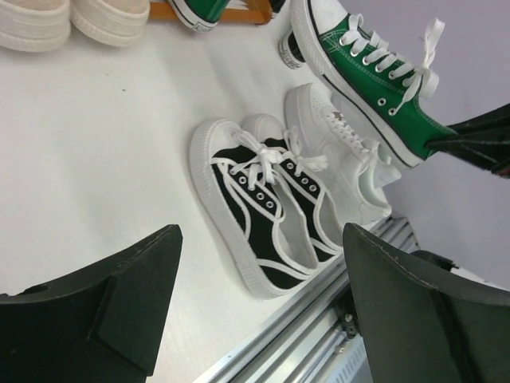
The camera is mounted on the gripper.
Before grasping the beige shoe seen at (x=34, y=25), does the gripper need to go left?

yes

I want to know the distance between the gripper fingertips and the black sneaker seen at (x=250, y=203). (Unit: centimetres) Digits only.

22.4

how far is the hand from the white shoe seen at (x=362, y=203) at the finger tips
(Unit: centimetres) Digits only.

38.7

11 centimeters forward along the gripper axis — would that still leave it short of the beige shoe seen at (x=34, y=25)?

yes

